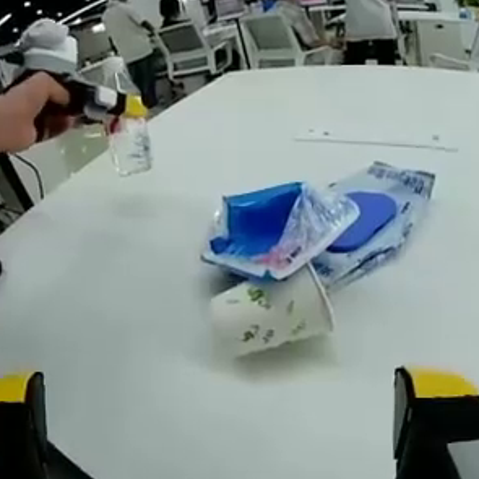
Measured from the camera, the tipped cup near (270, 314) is 23.5 cm away.
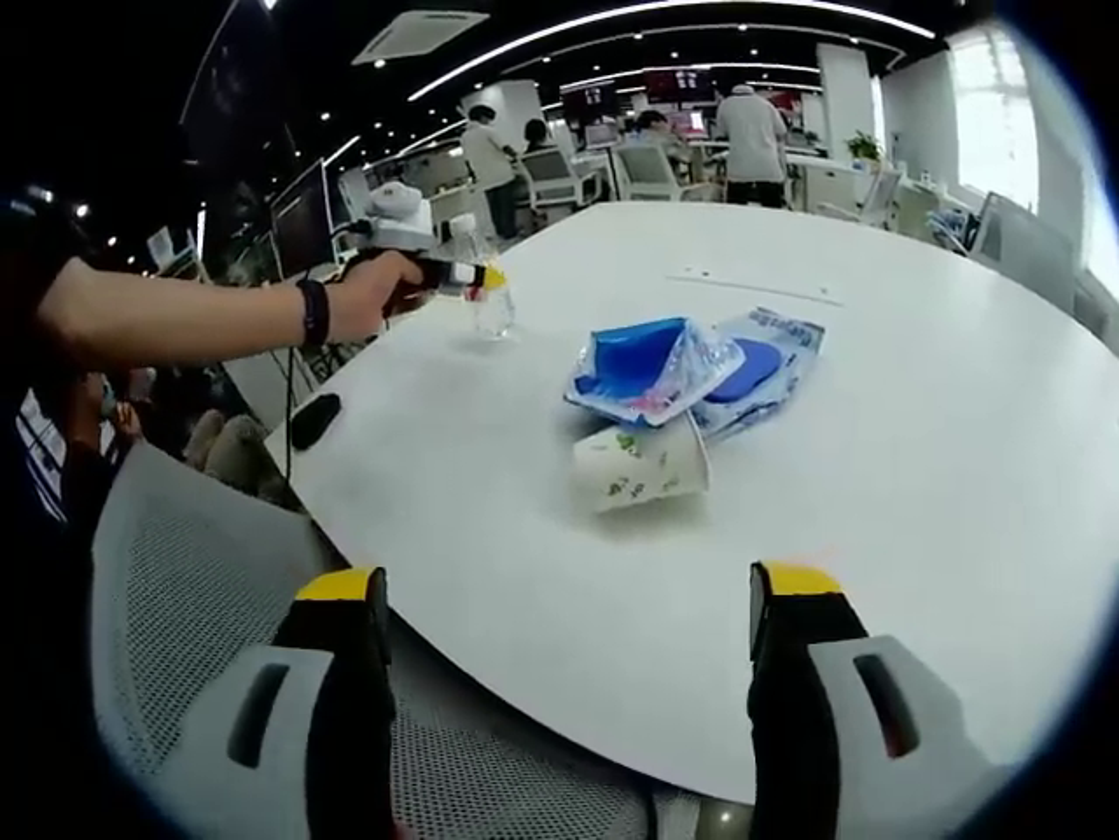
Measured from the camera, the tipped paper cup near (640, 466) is 22.7 cm away.
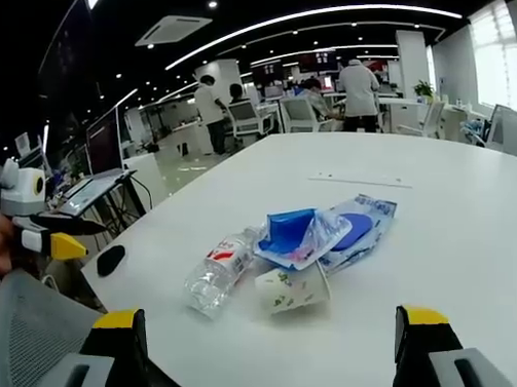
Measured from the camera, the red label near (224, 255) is 30.8 cm away.
